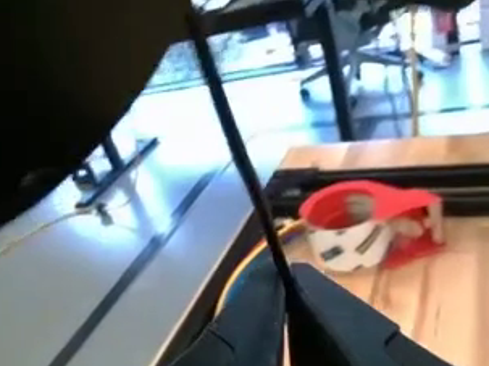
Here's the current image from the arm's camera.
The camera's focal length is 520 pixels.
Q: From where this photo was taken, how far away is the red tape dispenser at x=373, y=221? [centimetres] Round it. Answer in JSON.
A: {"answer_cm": 48}
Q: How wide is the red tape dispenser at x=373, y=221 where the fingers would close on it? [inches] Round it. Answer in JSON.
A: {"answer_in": 3}
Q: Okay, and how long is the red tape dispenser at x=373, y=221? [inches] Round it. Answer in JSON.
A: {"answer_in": 5}
